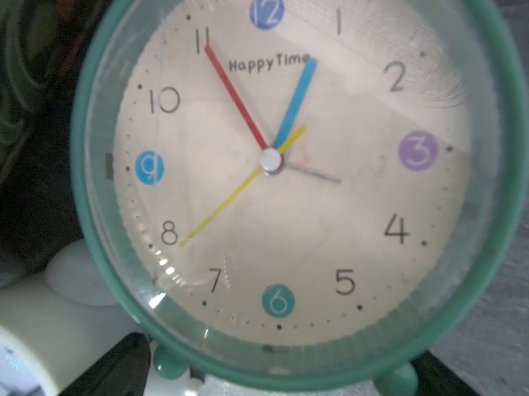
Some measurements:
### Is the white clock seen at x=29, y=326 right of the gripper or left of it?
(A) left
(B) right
(A)

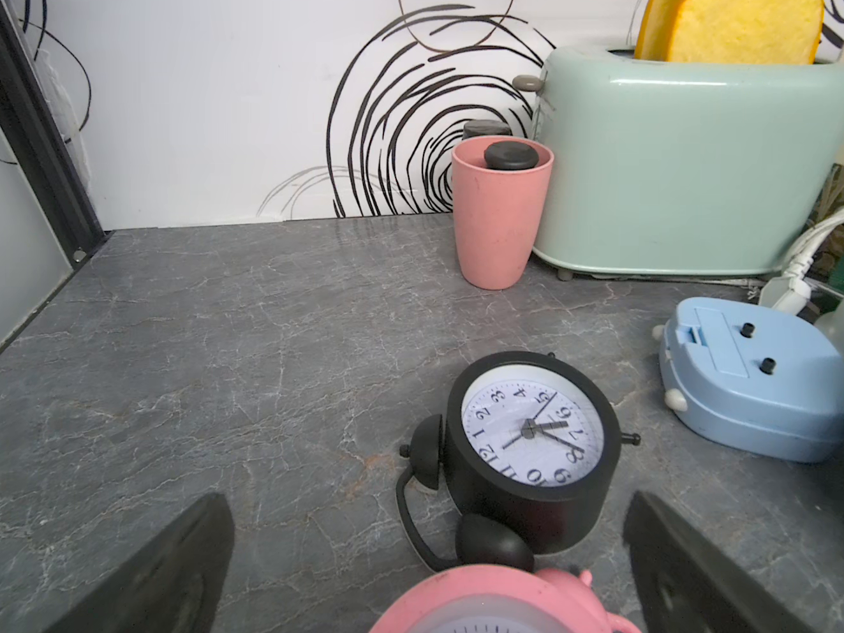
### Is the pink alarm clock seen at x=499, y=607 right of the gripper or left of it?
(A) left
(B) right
(B)

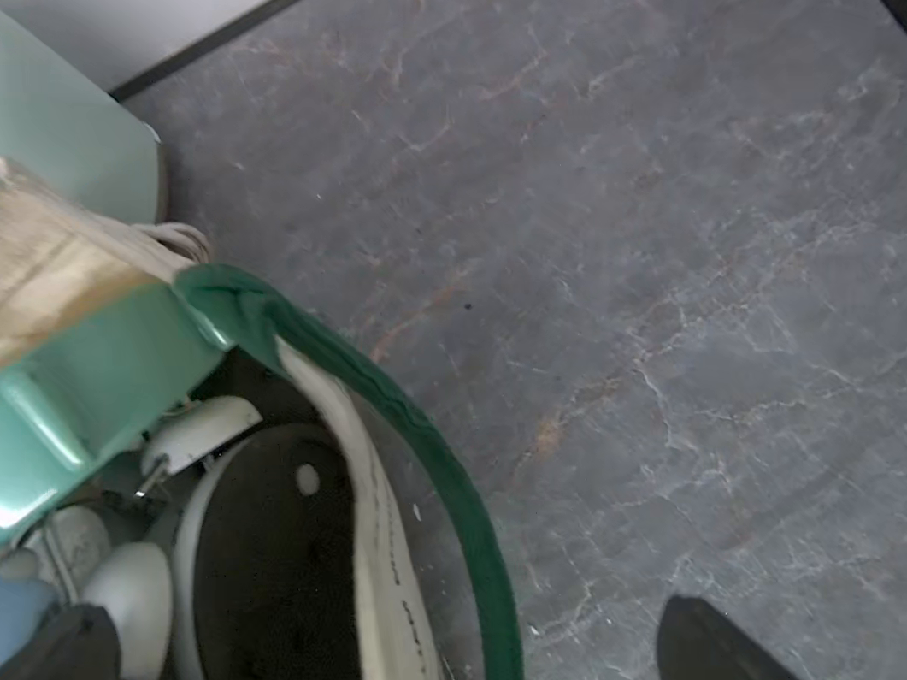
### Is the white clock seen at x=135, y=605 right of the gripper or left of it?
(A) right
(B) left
(B)

